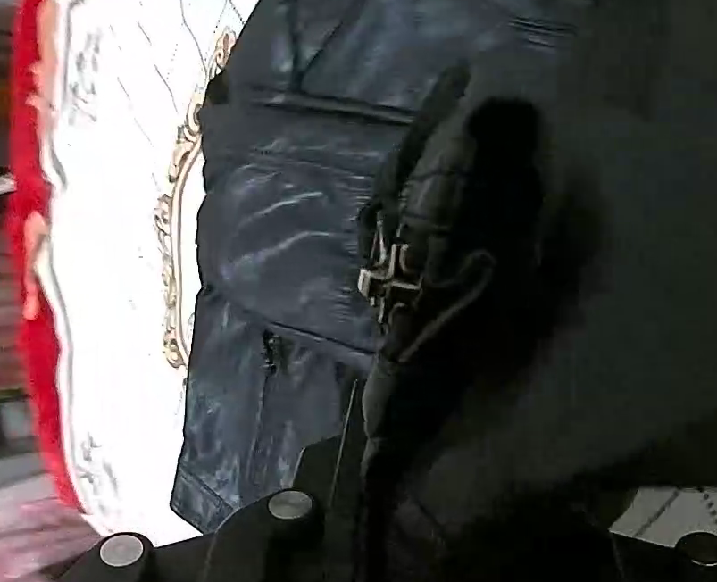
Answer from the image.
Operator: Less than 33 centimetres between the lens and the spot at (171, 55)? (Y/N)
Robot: N
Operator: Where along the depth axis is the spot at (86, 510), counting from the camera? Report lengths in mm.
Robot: 786 millimetres.
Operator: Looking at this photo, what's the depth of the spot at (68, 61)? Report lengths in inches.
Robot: I'd estimate 26 inches.
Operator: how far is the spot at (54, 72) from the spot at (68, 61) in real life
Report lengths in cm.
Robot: I'd say 5 centimetres.
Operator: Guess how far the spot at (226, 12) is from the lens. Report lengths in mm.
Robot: The spot at (226, 12) sits about 424 millimetres away.
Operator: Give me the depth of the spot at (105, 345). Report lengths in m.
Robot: 0.64 metres.
